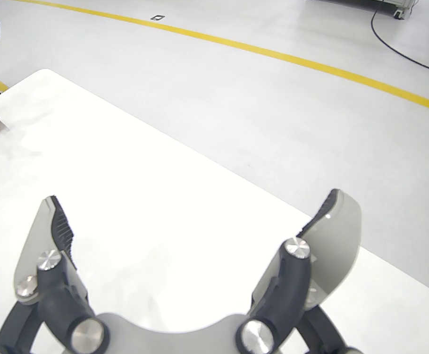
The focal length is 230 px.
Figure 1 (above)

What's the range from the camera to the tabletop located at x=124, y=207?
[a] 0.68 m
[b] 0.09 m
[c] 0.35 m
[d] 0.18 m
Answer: c
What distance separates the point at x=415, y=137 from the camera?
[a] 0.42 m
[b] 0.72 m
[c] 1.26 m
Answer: c
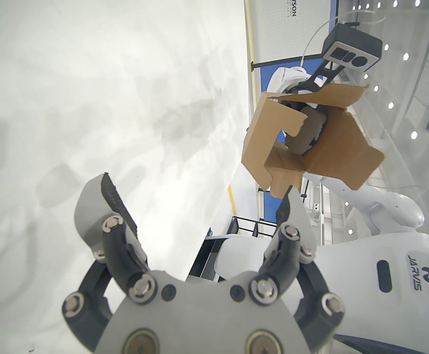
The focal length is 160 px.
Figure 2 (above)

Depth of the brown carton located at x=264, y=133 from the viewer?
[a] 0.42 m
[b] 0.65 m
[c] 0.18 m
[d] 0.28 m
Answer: c
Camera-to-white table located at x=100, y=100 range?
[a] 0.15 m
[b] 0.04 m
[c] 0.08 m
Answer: a
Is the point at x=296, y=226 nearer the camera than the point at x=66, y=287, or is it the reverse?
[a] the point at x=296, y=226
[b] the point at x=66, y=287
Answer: a
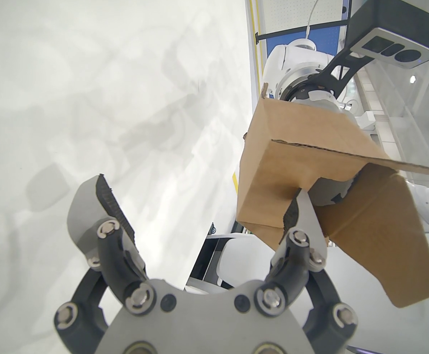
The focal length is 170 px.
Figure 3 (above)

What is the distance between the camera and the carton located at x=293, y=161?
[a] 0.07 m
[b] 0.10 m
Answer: b
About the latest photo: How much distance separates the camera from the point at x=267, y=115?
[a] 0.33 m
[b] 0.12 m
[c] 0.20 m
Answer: b
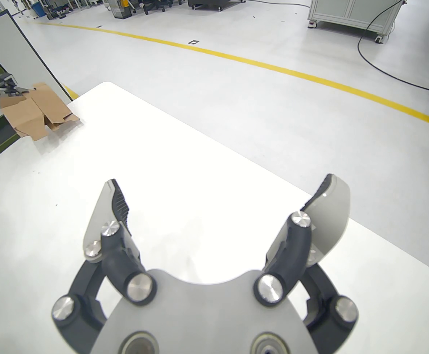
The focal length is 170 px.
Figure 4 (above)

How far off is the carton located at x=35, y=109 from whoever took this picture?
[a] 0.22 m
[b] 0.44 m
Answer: b
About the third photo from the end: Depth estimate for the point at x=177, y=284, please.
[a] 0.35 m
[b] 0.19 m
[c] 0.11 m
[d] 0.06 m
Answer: d
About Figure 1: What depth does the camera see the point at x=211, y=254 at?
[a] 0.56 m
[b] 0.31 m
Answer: b
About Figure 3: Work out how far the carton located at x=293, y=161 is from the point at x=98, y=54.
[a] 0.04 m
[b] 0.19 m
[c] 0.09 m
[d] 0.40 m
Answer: b
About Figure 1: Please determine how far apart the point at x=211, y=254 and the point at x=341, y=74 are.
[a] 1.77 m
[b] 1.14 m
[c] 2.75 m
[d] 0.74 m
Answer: a
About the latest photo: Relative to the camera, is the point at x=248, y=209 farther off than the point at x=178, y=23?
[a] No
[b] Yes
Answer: a
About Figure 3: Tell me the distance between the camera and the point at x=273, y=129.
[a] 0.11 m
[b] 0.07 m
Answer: a
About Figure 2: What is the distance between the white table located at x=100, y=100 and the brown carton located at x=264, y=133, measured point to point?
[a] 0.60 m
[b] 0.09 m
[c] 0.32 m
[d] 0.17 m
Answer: d
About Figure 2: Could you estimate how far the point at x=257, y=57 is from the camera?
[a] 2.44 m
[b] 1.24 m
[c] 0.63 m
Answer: a
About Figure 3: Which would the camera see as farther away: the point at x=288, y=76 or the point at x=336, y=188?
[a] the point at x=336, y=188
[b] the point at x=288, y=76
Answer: b
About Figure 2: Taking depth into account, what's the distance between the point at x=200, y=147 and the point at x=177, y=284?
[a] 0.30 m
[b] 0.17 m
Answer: a
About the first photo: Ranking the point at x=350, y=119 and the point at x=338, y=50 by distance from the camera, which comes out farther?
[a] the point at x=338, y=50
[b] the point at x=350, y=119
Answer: a
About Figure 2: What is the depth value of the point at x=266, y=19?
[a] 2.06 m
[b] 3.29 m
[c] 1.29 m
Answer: a
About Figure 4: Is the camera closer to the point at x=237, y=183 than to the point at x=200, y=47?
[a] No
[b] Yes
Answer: b
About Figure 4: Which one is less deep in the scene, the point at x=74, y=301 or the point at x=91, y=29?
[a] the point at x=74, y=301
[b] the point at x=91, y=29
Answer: a
